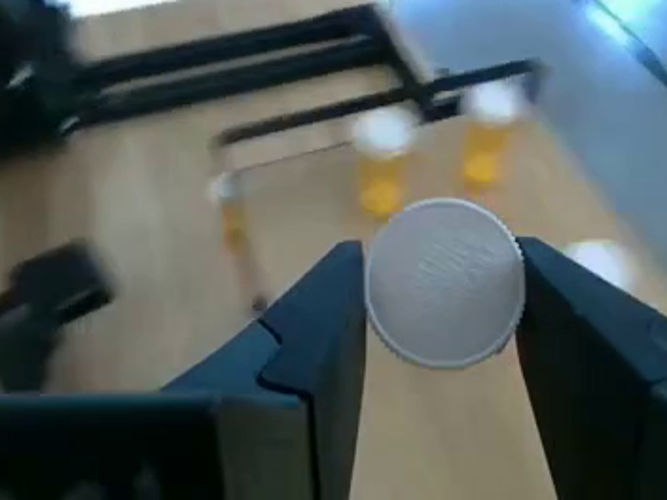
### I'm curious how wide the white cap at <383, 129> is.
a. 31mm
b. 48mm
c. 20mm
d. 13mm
a.

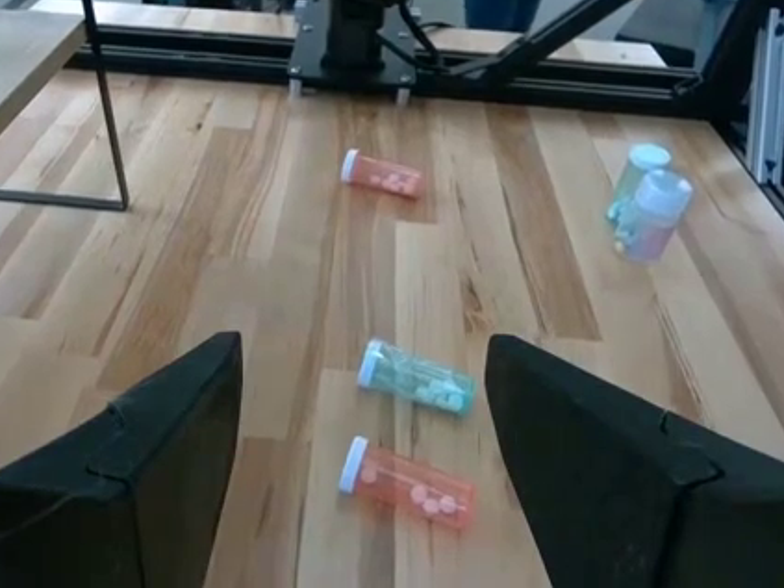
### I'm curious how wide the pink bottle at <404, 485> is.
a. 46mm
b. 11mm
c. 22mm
c.

